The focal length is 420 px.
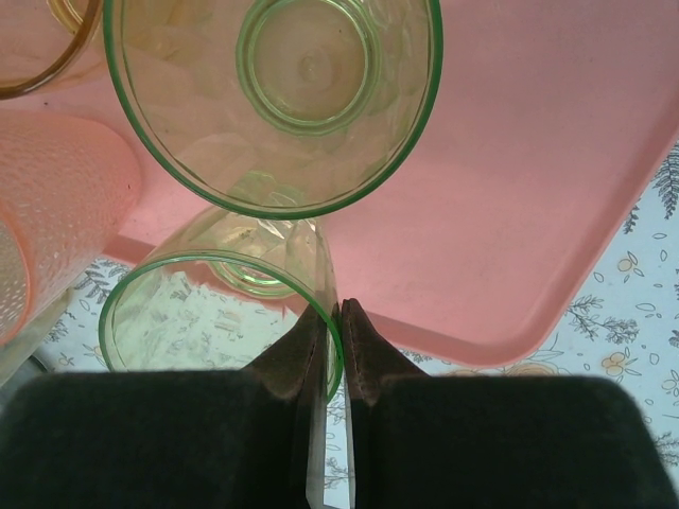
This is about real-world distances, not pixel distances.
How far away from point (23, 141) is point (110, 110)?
7.2cm

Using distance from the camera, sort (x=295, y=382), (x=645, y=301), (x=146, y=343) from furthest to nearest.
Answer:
(x=645, y=301) > (x=146, y=343) > (x=295, y=382)

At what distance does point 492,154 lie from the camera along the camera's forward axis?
0.20 metres

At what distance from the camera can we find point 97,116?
0.20 m

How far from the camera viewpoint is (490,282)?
0.23 meters

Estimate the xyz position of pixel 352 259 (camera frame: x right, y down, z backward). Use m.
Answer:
(0.006, 0.003, -0.223)

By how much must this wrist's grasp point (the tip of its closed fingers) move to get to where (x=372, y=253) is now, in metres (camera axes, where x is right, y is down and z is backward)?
(0.018, -0.019, -0.072)

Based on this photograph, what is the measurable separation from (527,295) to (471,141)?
92mm

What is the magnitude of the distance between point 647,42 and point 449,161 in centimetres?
9.5

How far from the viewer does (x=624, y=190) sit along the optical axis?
0.20 m

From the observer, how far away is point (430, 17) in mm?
97

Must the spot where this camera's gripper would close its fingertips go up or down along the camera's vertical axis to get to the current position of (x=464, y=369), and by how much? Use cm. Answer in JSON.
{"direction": "down", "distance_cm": 5.2}

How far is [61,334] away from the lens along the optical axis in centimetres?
25.4

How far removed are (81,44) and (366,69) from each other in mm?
114

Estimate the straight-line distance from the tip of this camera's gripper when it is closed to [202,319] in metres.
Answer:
0.06

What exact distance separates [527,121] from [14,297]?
20.9 cm

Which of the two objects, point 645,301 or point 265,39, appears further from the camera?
point 645,301

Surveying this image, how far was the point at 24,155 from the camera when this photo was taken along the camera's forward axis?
128mm

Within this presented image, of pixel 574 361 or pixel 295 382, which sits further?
pixel 574 361

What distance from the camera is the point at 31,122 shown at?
145 millimetres

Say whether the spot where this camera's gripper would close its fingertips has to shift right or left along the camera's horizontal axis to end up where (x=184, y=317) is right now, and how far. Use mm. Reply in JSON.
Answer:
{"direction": "left", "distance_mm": 58}

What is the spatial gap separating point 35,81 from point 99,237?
7.0 centimetres

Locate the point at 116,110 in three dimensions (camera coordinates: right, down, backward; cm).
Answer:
(-10.6, -6.7, -19.5)

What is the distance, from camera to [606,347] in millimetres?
245

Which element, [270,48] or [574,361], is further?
[574,361]

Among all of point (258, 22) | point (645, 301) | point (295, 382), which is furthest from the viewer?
point (645, 301)

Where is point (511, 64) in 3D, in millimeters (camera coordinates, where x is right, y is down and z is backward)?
(75, -83, -183)
